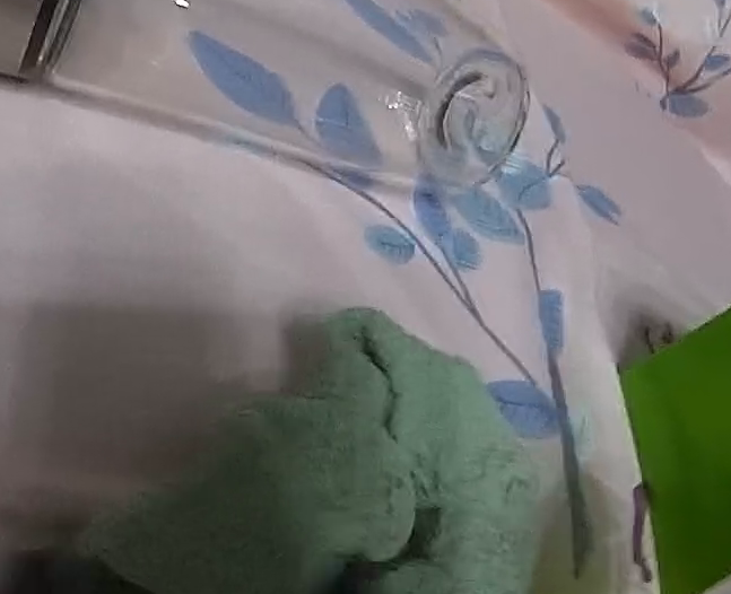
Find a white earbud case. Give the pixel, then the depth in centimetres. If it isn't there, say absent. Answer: absent
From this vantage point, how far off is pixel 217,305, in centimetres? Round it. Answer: Pixel 217,305 sits 16 cm from the camera.
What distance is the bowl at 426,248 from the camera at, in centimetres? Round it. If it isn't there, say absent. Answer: absent
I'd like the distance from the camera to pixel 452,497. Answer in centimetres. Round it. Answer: The camera is separated from pixel 452,497 by 14 cm.
